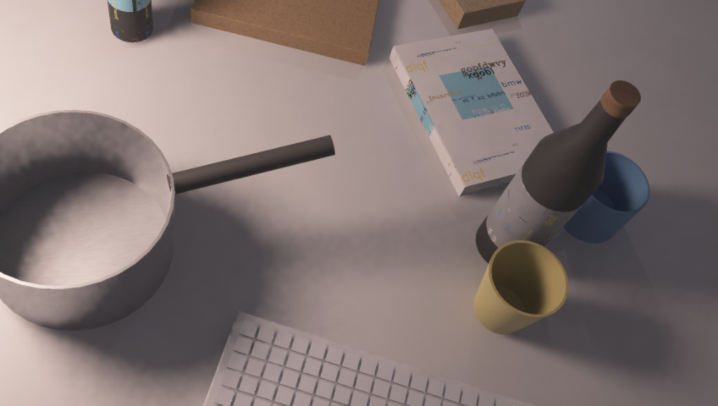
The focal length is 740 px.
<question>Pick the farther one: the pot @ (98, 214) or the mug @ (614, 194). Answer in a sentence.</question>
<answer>Of the pot @ (98, 214) and the mug @ (614, 194), the more remote from the camera is the mug.</answer>
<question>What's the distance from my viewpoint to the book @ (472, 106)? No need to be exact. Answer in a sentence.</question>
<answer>The camera sees the book @ (472, 106) at a depth of 988 millimeters.</answer>
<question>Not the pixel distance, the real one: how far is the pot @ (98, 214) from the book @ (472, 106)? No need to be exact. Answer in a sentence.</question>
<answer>The distance from the pot @ (98, 214) to the book @ (472, 106) is 491 millimeters.</answer>
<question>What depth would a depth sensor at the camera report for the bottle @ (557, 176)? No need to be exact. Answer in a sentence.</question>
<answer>The photo places the bottle @ (557, 176) at a depth of 736 millimeters.</answer>
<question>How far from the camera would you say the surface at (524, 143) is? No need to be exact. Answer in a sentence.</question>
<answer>From the viewpoint of this photo, the surface at (524, 143) is 974 millimeters away.</answer>
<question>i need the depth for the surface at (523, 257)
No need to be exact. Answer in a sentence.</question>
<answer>Along the camera's viewing axis, the surface at (523, 257) is 838 millimeters out.</answer>
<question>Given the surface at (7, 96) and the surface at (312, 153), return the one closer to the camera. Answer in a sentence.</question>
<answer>When the surface at (7, 96) and the surface at (312, 153) are compared by distance to the camera, the closer is the surface at (312, 153).</answer>
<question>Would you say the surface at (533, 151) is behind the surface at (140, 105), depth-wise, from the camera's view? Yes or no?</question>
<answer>no</answer>
